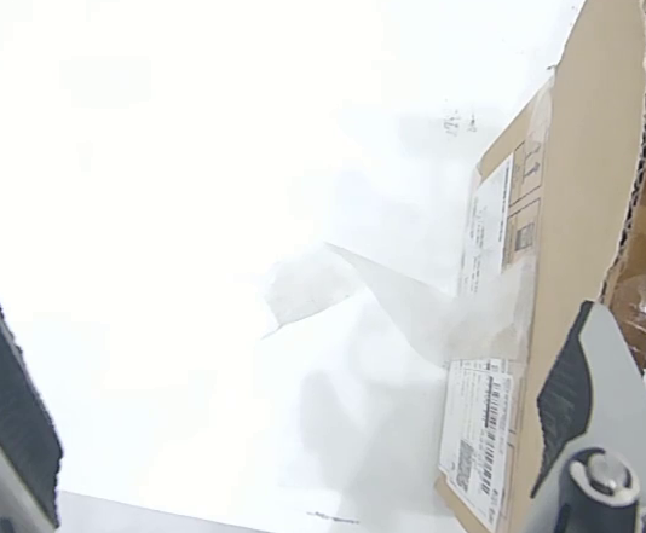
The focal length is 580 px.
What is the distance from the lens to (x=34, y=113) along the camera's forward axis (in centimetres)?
43.0

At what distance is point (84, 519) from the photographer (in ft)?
3.219

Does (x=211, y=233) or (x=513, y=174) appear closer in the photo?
(x=513, y=174)

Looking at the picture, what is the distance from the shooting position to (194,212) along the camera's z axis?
1.393 ft

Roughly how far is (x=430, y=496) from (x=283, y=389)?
126 millimetres

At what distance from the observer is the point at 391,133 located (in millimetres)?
432

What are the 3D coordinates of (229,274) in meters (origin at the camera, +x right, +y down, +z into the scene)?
(-0.068, 0.006, 0.420)

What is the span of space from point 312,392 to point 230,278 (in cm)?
10.1

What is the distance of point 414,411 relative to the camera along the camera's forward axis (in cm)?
41.2

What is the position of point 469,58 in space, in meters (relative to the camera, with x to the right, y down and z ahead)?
(0.109, -0.155, 0.438)

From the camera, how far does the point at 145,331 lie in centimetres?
41.5

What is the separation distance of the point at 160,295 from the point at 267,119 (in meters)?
0.154

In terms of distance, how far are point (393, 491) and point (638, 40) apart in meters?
0.334

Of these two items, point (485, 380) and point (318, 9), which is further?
point (318, 9)

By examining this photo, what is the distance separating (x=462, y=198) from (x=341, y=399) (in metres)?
0.169

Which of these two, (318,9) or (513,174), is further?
(318,9)

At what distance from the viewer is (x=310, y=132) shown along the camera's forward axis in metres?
0.431

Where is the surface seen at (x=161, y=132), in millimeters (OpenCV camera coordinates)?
(-122, -101, 430)

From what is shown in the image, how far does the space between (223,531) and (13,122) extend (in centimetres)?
79.8

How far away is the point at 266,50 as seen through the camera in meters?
0.437

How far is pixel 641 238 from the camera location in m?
0.419
